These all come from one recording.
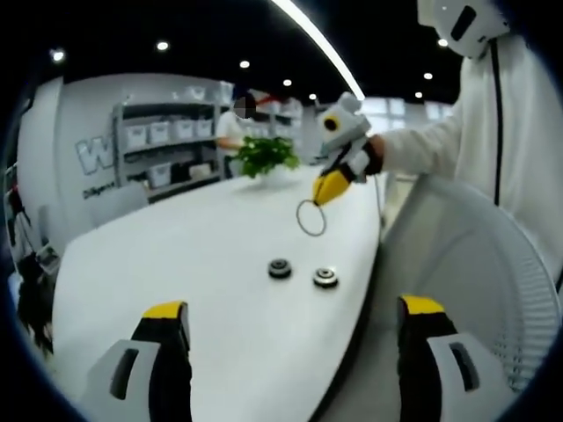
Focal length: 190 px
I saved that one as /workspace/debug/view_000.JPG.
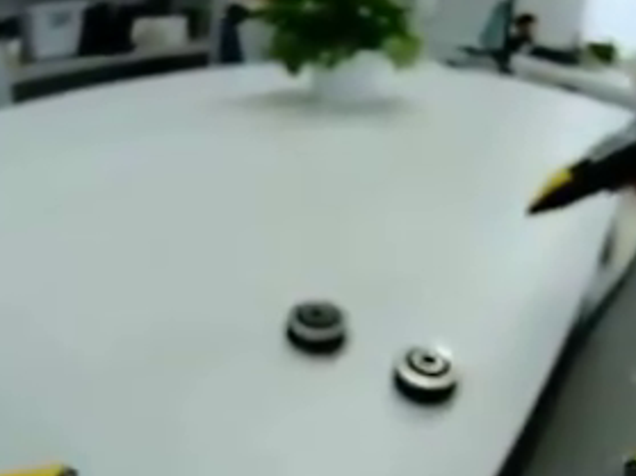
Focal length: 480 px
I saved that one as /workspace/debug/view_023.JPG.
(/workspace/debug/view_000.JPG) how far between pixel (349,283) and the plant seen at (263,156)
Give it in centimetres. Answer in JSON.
{"value_cm": 80.3}
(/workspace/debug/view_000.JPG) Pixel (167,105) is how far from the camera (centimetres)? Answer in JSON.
{"value_cm": 169.3}
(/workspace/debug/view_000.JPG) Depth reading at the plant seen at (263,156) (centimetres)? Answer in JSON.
{"value_cm": 93.1}
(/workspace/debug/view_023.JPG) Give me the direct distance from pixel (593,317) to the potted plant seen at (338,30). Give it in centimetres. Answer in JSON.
{"value_cm": 73.0}
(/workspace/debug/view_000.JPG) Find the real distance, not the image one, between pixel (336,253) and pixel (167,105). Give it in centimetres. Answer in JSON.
{"value_cm": 255.9}
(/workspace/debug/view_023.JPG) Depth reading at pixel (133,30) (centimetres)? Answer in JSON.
{"value_cm": 231.7}
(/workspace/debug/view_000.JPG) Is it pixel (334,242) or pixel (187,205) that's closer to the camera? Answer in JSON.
{"value": "pixel (334,242)"}
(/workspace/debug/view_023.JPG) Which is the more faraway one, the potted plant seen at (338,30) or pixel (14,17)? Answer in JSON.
{"value": "pixel (14,17)"}
